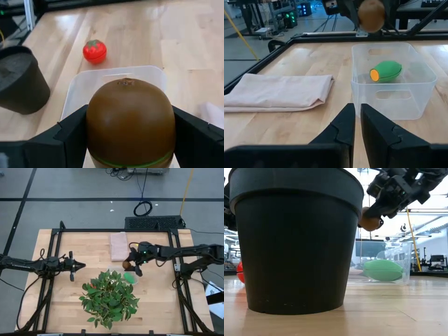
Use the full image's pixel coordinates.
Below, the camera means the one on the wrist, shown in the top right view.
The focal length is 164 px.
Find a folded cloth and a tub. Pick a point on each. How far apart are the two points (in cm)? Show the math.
Folded cloth: pixel (279, 91), depth ~ 37.2 cm
Tub: pixel (393, 87), depth ~ 24.8 cm
Gap across the image ~ 22.1 cm
Depth gap = 37.2 - 24.8 = 12.4 cm
Distance = sqrt(gap across the image**2 + depth gap**2) = sqrt(22.1**2 + 12.4**2) = 25.3 cm
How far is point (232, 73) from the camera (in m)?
2.314
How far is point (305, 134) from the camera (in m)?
0.278
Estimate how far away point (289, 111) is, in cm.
32.8
